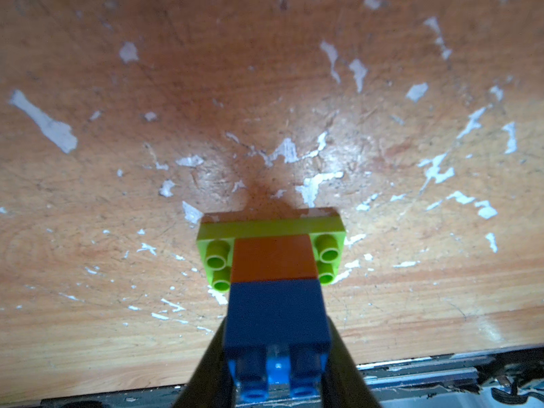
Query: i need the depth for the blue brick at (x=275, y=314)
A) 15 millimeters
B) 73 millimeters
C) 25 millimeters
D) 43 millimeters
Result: B) 73 millimeters
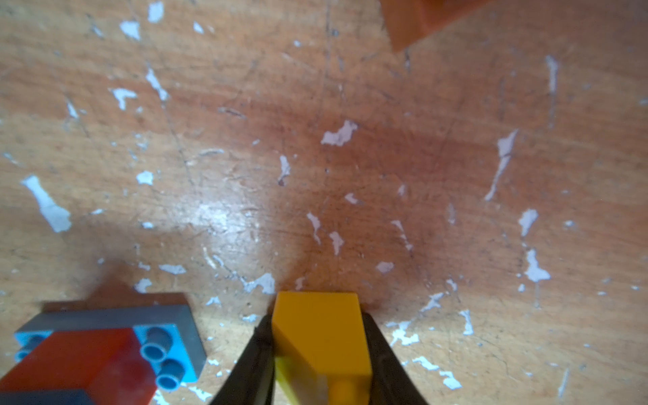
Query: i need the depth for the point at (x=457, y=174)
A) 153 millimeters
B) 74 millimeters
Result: B) 74 millimeters
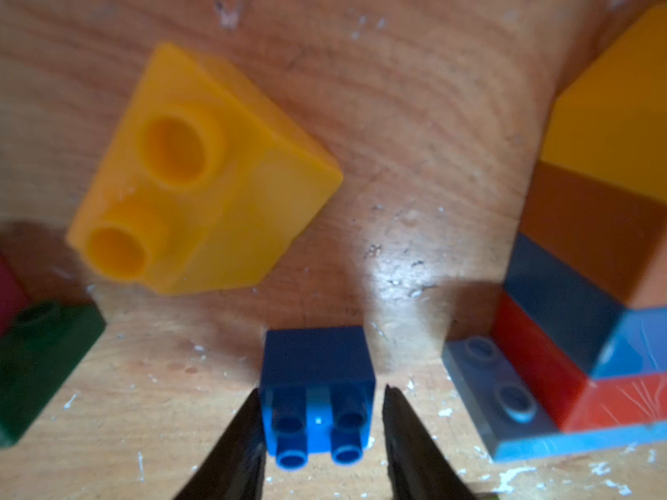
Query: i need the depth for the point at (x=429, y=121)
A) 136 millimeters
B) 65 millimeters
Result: B) 65 millimeters
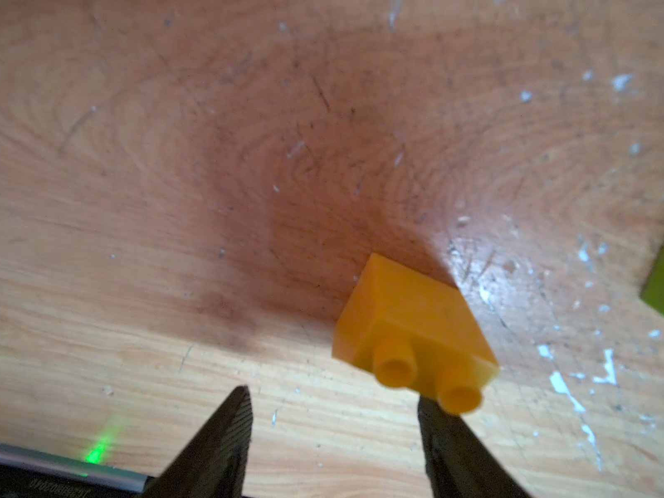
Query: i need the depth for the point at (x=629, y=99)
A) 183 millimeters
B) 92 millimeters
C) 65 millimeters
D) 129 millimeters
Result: C) 65 millimeters
